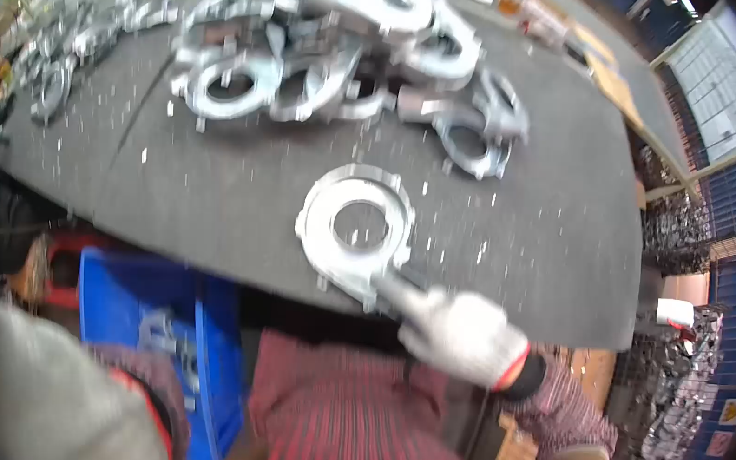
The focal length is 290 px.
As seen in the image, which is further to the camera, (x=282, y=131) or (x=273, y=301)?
(x=273, y=301)

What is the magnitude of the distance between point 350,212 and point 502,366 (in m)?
0.279

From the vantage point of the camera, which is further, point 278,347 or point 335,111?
point 278,347

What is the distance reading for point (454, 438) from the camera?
3.391 feet

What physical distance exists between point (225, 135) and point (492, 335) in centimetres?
46.2

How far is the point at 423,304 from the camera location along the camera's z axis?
29.5cm

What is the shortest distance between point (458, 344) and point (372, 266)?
0.557 feet

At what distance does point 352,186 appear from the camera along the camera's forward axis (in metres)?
0.409

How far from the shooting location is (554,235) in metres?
0.463

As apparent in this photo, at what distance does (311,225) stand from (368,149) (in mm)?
150

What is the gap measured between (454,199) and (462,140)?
0.134 metres

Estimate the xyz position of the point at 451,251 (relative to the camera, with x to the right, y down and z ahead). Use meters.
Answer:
(0.126, 0.031, 0.420)

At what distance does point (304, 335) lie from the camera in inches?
20.64

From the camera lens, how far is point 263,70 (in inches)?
15.17

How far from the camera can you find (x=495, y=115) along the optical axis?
0.395m

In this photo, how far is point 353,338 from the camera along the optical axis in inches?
20.76

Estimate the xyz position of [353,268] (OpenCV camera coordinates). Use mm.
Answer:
(-20, 53, 395)

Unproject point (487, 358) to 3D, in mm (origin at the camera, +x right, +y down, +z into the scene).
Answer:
(119, 125, 245)

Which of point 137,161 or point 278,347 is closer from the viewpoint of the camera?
point 137,161

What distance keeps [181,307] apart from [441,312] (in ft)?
2.600

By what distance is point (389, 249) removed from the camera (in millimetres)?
400
